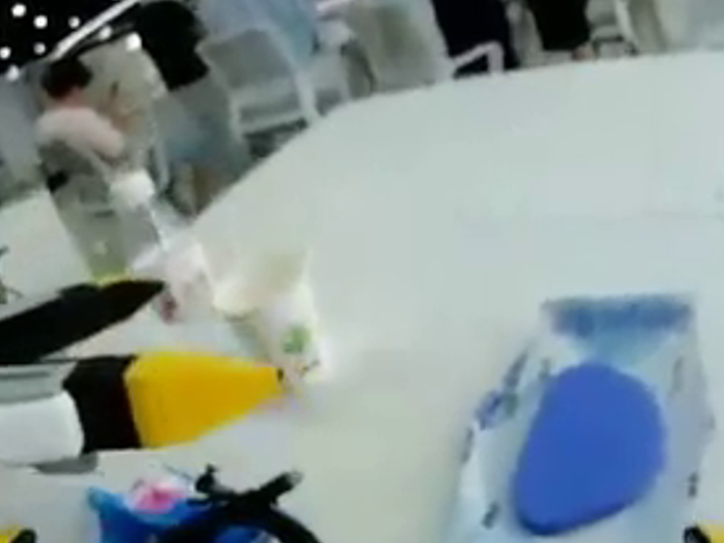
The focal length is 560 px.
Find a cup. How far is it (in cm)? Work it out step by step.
Location: (266, 297)
Endpoints: (238, 330), (314, 313)
Size in pixels = √((314 - 238)² + (330 - 313)²) = 78 px
Actual size ≈ 5.3 cm
Depth = focal length × actual size / size in pixels = 560 × 5.3 / 78 = 38.1 cm
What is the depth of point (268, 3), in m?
2.565
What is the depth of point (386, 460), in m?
0.314
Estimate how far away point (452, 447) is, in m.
0.307
